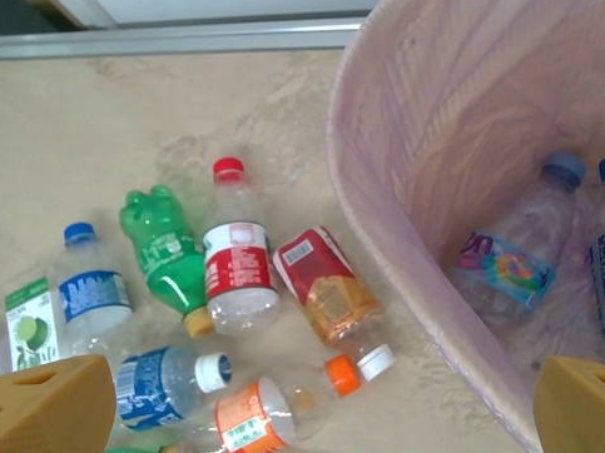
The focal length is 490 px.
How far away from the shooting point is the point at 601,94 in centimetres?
34.4

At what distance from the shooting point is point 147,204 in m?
0.495

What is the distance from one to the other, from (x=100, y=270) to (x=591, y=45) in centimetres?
46.1

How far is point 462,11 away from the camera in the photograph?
207mm

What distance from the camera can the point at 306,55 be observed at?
55.9cm

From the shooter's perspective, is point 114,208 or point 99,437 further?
point 114,208

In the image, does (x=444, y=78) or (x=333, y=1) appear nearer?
(x=444, y=78)

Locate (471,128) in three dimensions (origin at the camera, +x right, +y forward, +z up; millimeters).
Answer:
(101, 288, 59)

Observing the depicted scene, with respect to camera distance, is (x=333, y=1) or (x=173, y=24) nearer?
(x=333, y=1)

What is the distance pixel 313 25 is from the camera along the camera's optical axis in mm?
569

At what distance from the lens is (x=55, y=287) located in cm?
50.9

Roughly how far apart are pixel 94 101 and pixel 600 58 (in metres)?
0.570

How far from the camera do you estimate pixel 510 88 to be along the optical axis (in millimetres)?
287

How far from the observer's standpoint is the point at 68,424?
8.3 cm

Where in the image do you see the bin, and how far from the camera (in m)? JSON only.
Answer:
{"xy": [361, 154], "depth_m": 0.186}

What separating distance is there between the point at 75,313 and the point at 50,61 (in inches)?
15.86

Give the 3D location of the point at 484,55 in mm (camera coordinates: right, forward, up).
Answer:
(92, 241, 86)

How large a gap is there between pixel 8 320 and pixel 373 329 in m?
0.372
